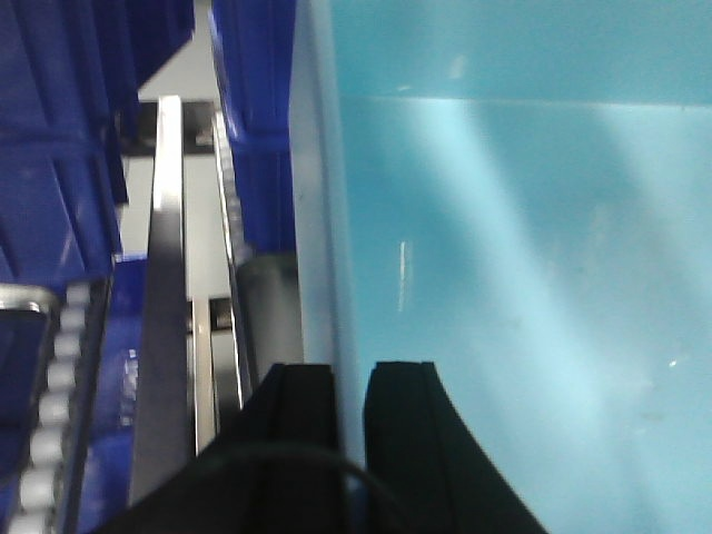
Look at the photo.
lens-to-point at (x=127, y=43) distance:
55.4 centimeters
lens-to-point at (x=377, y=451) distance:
8.1 centimeters
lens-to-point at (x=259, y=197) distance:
59.4 centimeters
